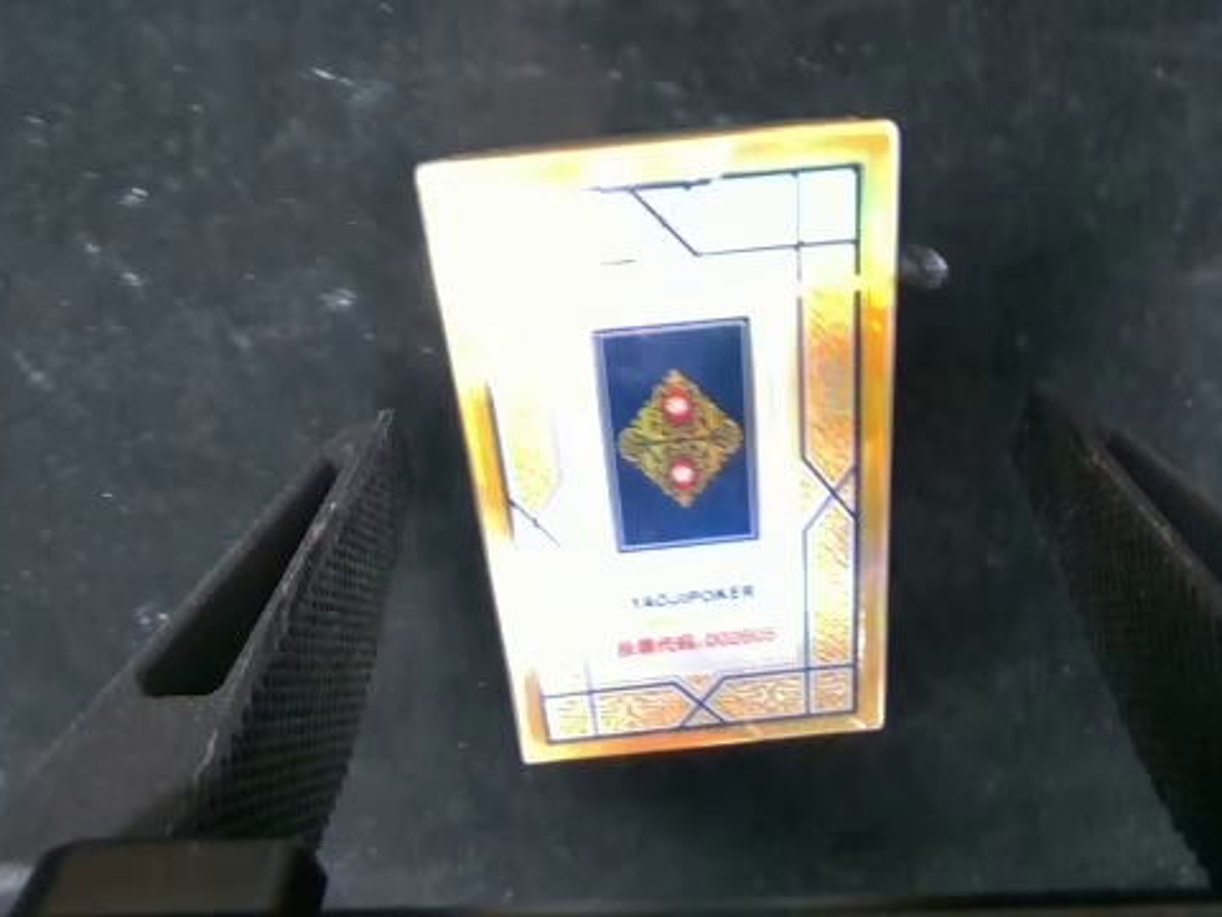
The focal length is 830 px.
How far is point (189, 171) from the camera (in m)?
0.116
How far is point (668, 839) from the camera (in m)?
0.167
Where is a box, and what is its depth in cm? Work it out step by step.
Position in the image: (665, 266)
Endpoints: (469, 460), (890, 422)
Apparent size = sqrt((890 - 469)^2 + (460 - 422)^2) = 423 px
Real size: about 6.0 cm
Distance from the camera = focal length * real size / apparent size = 830 * 6.0 / 423 = 11.8 cm
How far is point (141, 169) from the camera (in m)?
0.116
